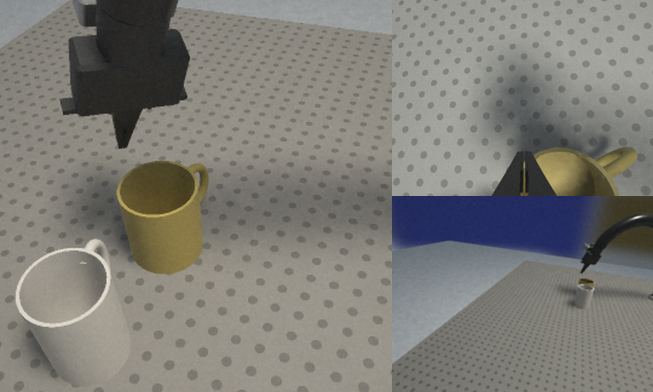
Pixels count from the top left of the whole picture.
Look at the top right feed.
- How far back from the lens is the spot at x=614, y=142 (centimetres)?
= 23.2
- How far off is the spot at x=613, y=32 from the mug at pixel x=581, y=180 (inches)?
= 7.6
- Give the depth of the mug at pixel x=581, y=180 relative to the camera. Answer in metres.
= 0.225
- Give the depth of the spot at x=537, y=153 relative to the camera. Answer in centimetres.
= 15.6
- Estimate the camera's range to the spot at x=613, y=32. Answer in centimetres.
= 26.4
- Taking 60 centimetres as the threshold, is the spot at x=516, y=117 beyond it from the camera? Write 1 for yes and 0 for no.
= 0
